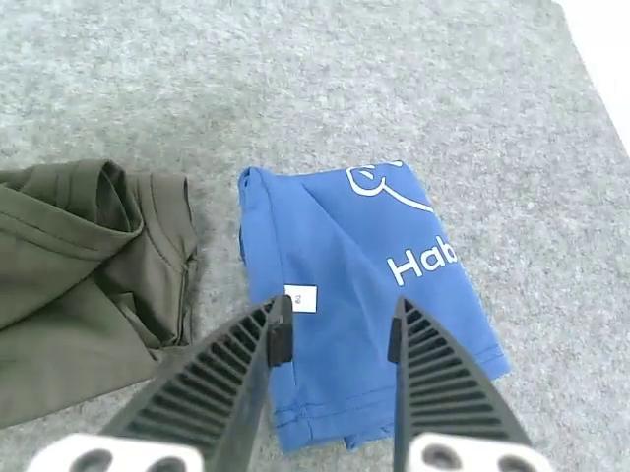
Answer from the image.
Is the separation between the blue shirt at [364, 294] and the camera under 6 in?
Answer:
no
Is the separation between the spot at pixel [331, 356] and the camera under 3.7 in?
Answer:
no
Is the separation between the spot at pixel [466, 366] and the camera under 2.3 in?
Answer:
no
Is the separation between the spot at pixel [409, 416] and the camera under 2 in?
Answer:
no
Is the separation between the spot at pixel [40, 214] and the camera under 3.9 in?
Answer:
no
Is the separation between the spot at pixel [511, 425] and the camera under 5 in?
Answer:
yes
